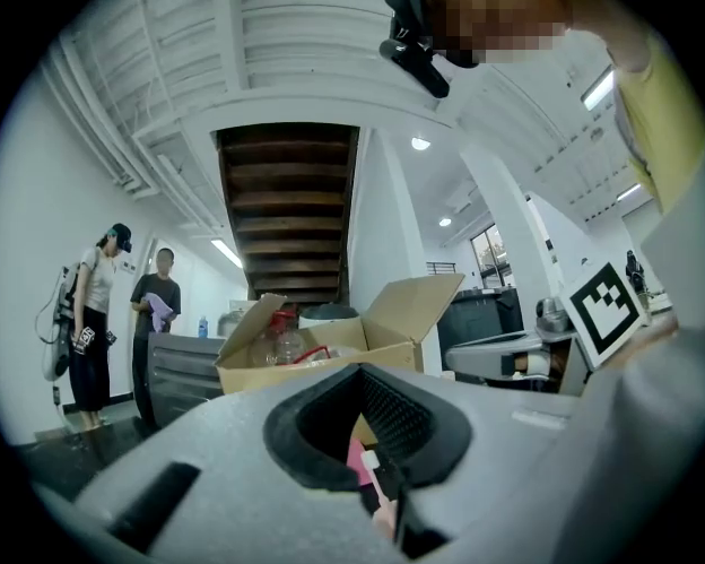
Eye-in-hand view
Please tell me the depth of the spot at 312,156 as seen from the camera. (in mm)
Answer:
1364
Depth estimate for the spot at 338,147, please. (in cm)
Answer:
129
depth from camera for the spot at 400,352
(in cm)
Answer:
40
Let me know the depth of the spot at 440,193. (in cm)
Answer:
485
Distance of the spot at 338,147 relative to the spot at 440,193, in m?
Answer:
4.94
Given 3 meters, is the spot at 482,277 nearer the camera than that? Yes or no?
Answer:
no
